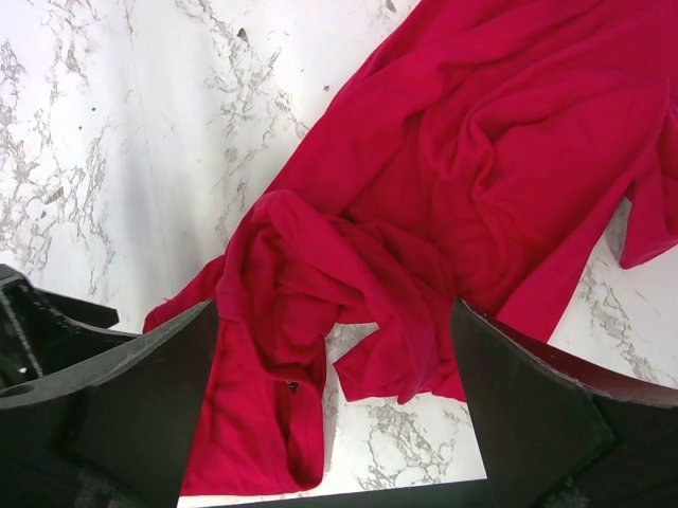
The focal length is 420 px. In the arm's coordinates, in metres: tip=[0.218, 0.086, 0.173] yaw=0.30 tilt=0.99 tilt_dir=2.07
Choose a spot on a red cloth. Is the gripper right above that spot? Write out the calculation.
Red cloth: at (467, 169)
Spot straight below the gripper: (382, 306)
Gap right in the picture ≈ 0.053 m
Gap up in the picture ≈ 0.089 m
Picture right, in the arm's axes = (cos(yaw), sin(yaw)) = (cos(0.30), sin(0.30)) = (0.955, 0.296)
Picture up, in the arm's axes = (-sin(yaw), cos(yaw)) = (-0.296, 0.955)
Move = gap right × picture right + gap up × picture up = 0.053 × (0.955, 0.296) + 0.089 × (-0.296, 0.955) = (0.024, 0.101) m
New position = tip + move = (0.218, 0.086) + (0.024, 0.101) = (0.242, 0.187) m
Length of the move = √(0.024² + 0.101²) = 0.104 m
Lined up (within 0.02 m)? 0.104 ≥ 0.02, so no
